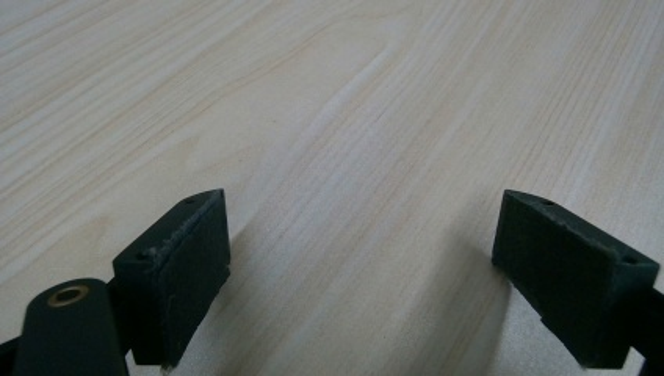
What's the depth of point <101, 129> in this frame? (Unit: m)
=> 0.127m
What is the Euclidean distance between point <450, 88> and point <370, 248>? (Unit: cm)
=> 7.5cm
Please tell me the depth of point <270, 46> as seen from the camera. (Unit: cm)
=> 14.7cm
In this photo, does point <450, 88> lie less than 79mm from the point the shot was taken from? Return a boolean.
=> False
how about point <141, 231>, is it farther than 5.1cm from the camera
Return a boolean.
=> True
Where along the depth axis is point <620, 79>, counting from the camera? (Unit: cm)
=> 13.8cm
